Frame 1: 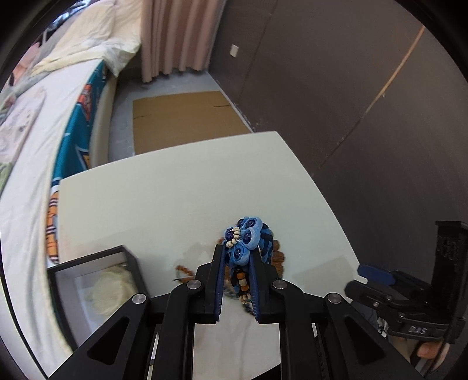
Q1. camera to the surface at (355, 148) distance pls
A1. 517 mm.

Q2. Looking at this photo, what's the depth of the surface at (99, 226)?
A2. 190 mm.

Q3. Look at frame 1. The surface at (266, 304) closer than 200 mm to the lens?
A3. Yes.

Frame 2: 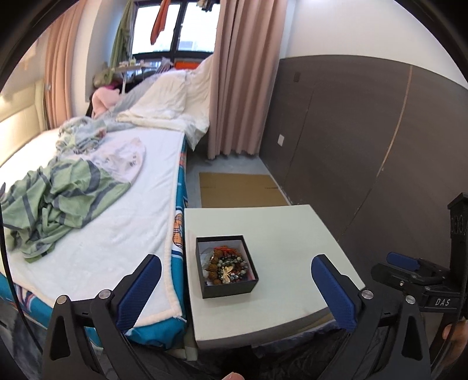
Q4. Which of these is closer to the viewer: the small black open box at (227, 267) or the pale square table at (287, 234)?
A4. The small black open box.

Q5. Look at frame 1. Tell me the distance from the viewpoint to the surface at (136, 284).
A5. 129 mm.

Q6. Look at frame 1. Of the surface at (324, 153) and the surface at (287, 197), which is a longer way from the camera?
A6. The surface at (324, 153).

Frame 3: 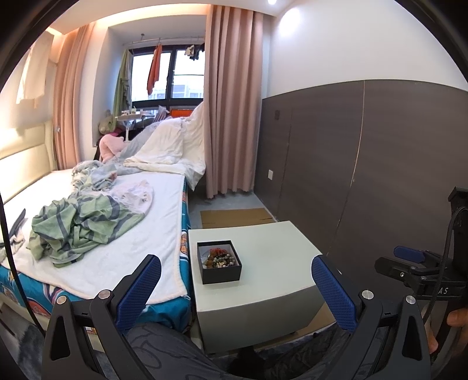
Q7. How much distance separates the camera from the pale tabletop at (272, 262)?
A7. 538 mm.

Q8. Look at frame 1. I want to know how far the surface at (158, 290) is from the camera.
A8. 178 mm.

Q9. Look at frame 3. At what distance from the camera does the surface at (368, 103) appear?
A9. 601 mm.

